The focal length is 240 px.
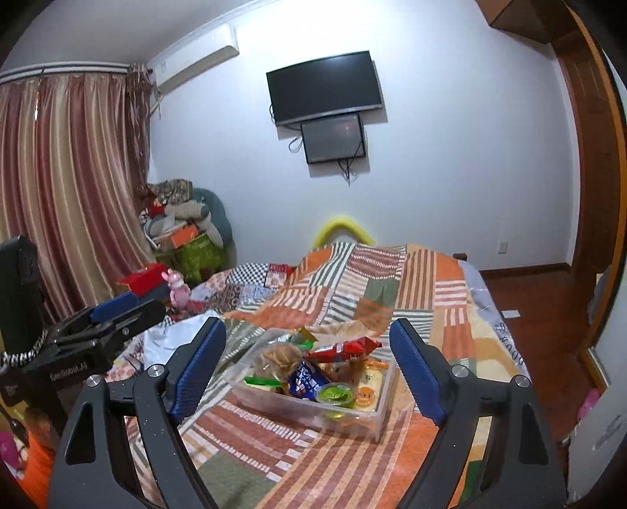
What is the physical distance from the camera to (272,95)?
136.8 cm

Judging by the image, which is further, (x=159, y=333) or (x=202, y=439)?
(x=159, y=333)

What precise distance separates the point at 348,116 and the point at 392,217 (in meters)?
0.739

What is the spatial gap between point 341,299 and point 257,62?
1773 millimetres

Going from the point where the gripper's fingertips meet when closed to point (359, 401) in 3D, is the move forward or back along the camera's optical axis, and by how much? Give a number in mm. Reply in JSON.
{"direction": "forward", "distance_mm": 160}

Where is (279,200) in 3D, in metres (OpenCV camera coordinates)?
(-0.198, -0.437, 1.743)

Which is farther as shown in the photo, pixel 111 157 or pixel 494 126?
pixel 111 157

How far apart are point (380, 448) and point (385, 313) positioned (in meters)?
0.464

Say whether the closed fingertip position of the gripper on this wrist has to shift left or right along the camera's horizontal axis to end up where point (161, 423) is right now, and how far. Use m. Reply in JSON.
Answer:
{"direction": "left", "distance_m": 0.048}

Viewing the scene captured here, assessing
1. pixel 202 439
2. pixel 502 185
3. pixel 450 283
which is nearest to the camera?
pixel 202 439

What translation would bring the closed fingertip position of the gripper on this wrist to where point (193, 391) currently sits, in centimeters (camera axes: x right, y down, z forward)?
(-4.7, 1.7, -4.9)

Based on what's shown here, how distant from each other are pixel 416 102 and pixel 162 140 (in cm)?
215.6

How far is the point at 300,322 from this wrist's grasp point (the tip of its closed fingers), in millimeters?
535

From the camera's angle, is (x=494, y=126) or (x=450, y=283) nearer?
(x=450, y=283)

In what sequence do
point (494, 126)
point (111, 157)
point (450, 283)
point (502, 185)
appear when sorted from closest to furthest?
point (450, 283), point (494, 126), point (502, 185), point (111, 157)

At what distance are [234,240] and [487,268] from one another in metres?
2.074

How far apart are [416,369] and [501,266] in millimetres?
2006

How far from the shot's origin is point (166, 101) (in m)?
1.619

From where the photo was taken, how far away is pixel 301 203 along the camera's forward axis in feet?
5.610

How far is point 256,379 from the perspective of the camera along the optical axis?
1.012 feet

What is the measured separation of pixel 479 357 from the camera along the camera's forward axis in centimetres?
32.6

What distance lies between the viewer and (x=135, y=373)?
2.250 ft

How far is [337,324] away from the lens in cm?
59.5

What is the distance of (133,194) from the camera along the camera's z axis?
169.4 centimetres

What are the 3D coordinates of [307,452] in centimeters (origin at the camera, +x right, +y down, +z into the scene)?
(0.1, 26.6, 25.8)

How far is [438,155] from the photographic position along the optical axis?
1.312 m

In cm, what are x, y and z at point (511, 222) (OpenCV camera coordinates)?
(152.5, -27.5, 130.1)
